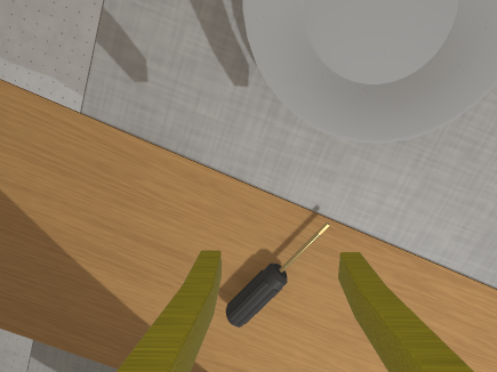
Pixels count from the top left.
Q1. Move the end effector until it points at the screwdriver at pixel (263, 288) — how far in each direction, sideways and vertical, in cm? Round it. Write numbers in words.
A1. one centimetre to the left / seven centimetres down

Q2. The surface at (285, 340) within 30 centimetres of the fingers' ends? Return a boolean.
A2. true

Q3. If I want the fingers aimed exactly at the surface at (43, 271), how do I shift them without going forward, in cm? Round it. Write numbers in words.
A3. eighteen centimetres to the left / seven centimetres down

